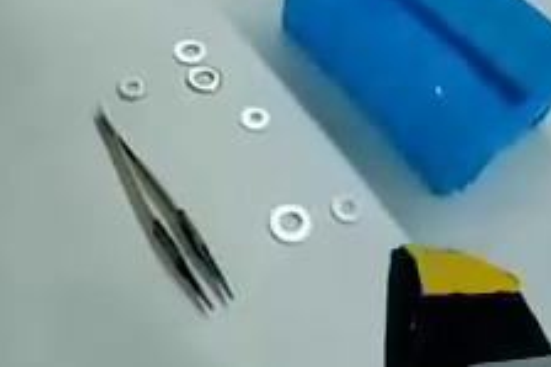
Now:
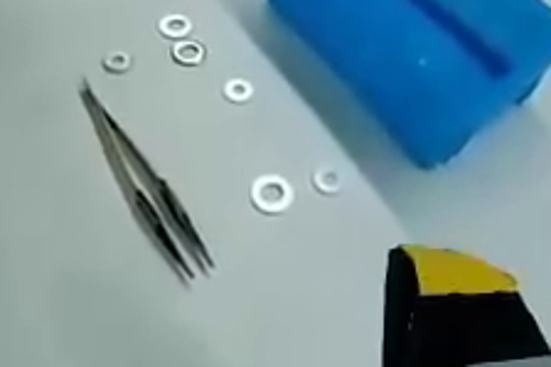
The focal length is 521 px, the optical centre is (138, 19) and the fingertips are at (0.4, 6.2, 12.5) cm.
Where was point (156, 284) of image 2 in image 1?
[171, 311]
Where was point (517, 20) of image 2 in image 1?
[532, 45]
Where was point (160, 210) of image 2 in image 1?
[178, 240]
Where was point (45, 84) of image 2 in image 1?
[57, 110]
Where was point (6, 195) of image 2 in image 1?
[18, 223]
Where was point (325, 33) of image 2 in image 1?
[341, 60]
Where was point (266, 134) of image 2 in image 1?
[284, 162]
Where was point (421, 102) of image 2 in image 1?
[438, 129]
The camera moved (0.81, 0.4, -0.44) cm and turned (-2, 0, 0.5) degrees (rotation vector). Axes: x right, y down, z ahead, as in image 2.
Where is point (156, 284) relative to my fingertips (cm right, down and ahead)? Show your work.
Same point in image 1: (171, 311)
Lens distortion: too large to triangulate
Estimated depth: about 19.5 cm
Right of the camera: about 0.7 cm
Down from the camera: about 10.9 cm
Offset = (right, down, depth) - fingertips = (0.7, 10.9, 19.5) - (0.4, 6.2, 12.5) = (0.3, 4.7, 7.0) cm
If I closed now, would that point be between the fingertips? no
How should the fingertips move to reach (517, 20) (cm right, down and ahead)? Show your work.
Same point in image 1: (532, 45)
Lens distortion: too large to triangulate
Estimated depth: about 25.2 cm
Right of the camera: about 22.7 cm
Down from the camera: about 0.1 cm
Offset = (right, down, depth) - fingertips = (22.7, 0.1, 25.2) - (0.4, 6.2, 12.5) = (22.3, -6.1, 12.7) cm
If I closed now, would that point be between the fingertips? no
